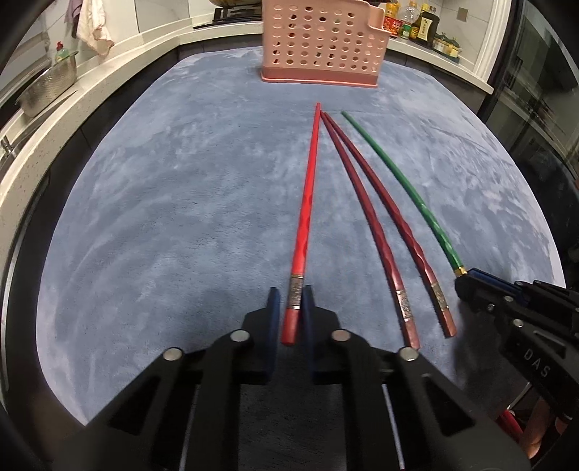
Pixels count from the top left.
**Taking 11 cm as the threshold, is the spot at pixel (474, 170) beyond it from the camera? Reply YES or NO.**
YES

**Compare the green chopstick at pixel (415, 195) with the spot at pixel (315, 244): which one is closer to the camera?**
the spot at pixel (315, 244)

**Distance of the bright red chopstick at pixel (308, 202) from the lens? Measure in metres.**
0.156 m

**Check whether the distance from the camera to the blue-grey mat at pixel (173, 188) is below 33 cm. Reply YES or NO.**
YES

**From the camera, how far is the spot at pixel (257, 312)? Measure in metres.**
0.097 m

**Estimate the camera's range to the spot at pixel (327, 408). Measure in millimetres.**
92 mm

